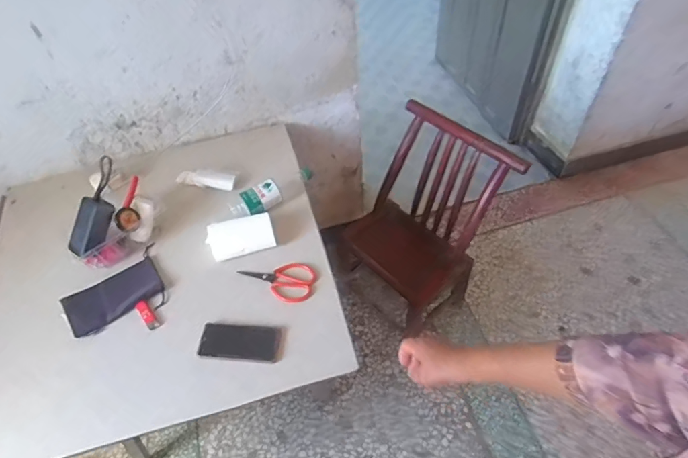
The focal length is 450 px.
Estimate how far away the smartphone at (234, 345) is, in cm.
92.2
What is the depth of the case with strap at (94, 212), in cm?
99.5
